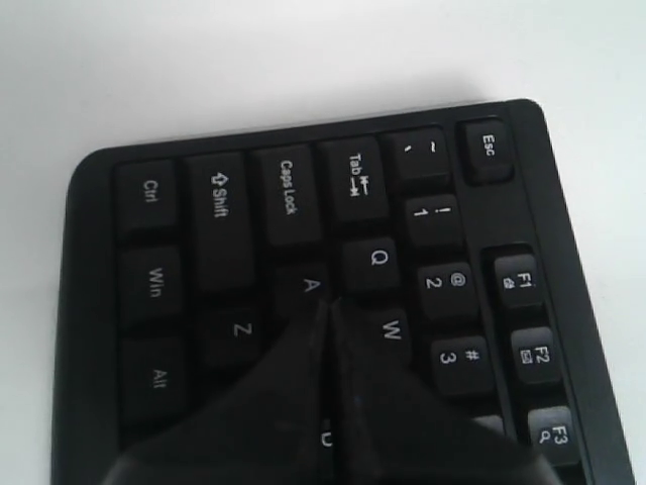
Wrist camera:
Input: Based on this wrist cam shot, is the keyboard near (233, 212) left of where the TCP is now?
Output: yes
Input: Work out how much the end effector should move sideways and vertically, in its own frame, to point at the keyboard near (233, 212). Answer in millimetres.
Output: left: 25mm, up: 29mm
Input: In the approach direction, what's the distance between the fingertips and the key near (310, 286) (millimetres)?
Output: 16mm
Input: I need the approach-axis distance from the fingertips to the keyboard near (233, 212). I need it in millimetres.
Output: 26mm
